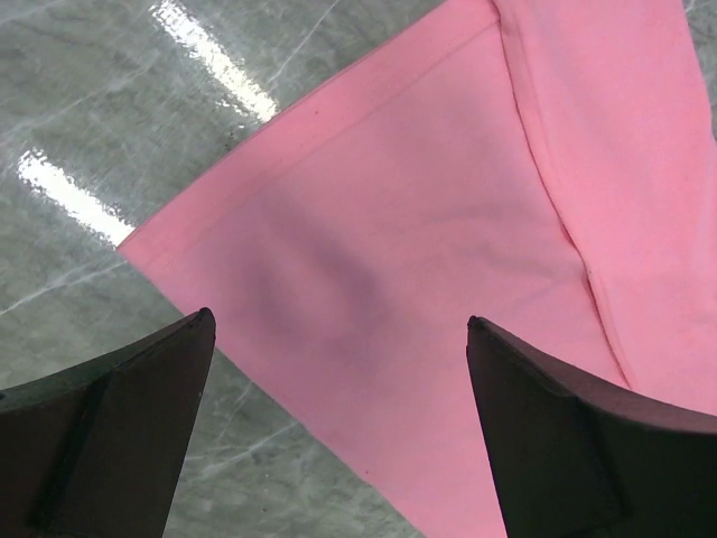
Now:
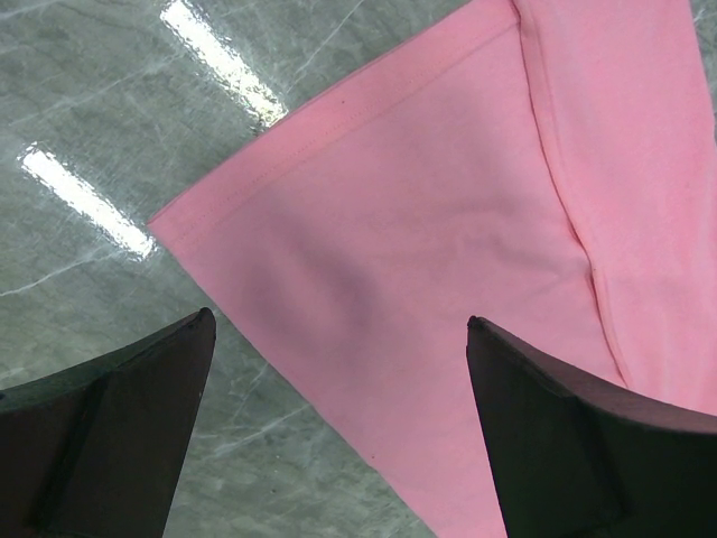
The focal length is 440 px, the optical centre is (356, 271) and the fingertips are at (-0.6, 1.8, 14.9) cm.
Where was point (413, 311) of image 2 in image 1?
[402, 321]
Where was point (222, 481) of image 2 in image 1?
[211, 502]
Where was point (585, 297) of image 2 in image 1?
[582, 300]
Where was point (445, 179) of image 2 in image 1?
[429, 186]
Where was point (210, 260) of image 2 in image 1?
[185, 281]
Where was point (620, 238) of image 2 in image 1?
[615, 238]
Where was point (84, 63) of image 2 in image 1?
[43, 83]
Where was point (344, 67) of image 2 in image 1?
[317, 76]
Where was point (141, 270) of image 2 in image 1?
[115, 294]
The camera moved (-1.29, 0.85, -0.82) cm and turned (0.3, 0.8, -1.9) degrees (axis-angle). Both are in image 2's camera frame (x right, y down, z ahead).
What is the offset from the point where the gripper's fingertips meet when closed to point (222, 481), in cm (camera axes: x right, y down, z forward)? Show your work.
Match in image 1: (211, 502)
Lens distortion: small
Without the rotation = (211, 502) rotated by (-0.3, -0.8, 1.9) degrees = (196, 501)
Shift in x = 196 - 222 = -26 px
Pixels from centre = 196 - 356 = -160 px
Depth = (focal length * move right - pixels from centre * move ahead) / shift = (440 * (-1.29) - (-160) * (-0.82)) / (-26) = (-567.6 - 131.2) / (-26) = -698.8 / (-26) = 26.9 cm
Right of the camera = (x - centre x) * depth / focal length = (222 - 356) * 26.9 / 440 = -8.2 cm
Down from the camera = (y - centre y) * depth / focal length = (481 - 271) * 26.9 / 440 = 12.8 cm
Offset = (right, down, depth) - fingertips = (-8.2, 12.8, 26.9) - (-0.6, 1.8, 14.9) = (-7.6, 11.0, 12.0) cm
Between the fingers? no
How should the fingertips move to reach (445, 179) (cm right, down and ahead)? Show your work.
Match in image 1: (429, 186)
Lens distortion: small
Without the rotation = (429, 186) rotated by (-0.3, -0.8, 1.9) degrees = (425, 191)
Shift in x = 425 - 445 = -20 px
Pixels from centre = 425 - 356 = 69 px
Depth = (focal length * move right - pixels from centre * move ahead) / shift = (440 * (-1.29) - 69 * (-0.82)) / (-20) = (-567.6 - (-56.58)) / (-20) = -511.02 / (-20) = 25.6 cm
Right of the camera = (x - centre x) * depth / focal length = (445 - 356) * 25.6 / 440 = 5.2 cm
Down from the camera = (y - centre y) * depth / focal length = (179 - 271) * 25.6 / 440 = -5.4 cm
Offset = (right, down, depth) - fingertips = (5.2, -5.4, 25.6) - (-0.6, 1.8, 14.9) = (5.8, -7.2, 10.7) cm
Between the fingers? no
